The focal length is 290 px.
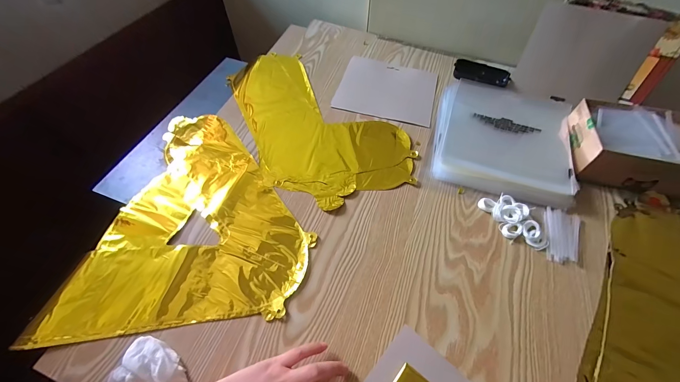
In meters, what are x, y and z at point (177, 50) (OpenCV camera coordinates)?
(-0.610, -0.527, 1.107)

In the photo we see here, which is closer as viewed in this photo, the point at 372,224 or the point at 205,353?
the point at 205,353

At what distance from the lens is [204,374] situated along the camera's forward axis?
0.337 metres

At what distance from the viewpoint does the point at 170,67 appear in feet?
3.615

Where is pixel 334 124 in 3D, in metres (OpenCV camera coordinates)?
(-0.011, -0.126, 0.561)

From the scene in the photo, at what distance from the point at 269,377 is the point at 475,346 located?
242 millimetres

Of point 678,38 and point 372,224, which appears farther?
point 678,38

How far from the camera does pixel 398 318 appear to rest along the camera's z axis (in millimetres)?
371

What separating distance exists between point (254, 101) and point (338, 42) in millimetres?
272

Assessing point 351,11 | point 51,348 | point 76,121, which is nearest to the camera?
point 51,348

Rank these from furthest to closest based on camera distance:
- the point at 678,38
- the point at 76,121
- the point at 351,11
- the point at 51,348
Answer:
the point at 351,11 > the point at 76,121 > the point at 678,38 > the point at 51,348

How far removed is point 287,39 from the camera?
2.365 feet

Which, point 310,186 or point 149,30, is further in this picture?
point 149,30

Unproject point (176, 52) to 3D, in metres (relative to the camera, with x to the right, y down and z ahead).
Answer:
(-0.612, -0.518, 1.104)

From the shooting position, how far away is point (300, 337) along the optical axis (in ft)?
1.175

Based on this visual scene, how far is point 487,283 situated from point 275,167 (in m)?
0.363

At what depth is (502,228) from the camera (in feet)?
1.444

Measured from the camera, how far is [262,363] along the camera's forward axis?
1.035ft

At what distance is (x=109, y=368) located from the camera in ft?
1.096

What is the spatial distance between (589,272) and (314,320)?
0.385m

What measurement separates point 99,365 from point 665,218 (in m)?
0.793

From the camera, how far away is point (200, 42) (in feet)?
3.915

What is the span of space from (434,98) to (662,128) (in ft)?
1.168
